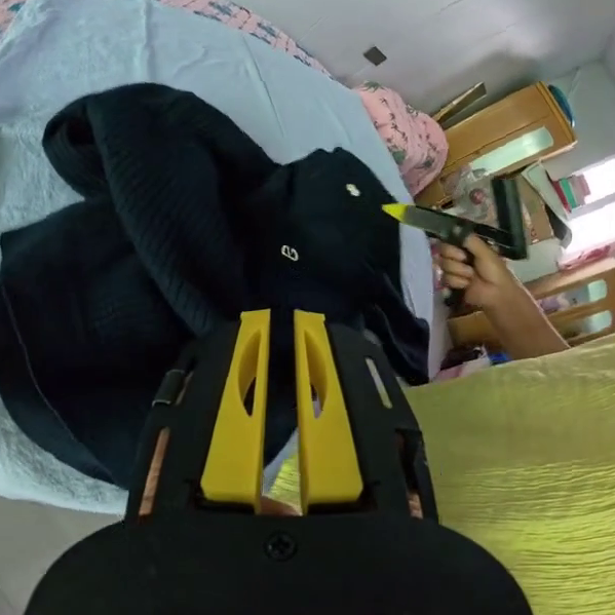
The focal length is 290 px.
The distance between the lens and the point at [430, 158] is 193 cm.
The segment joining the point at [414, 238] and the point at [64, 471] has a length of 94 cm.
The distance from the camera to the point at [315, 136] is 64 cm.
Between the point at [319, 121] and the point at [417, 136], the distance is 134 cm.
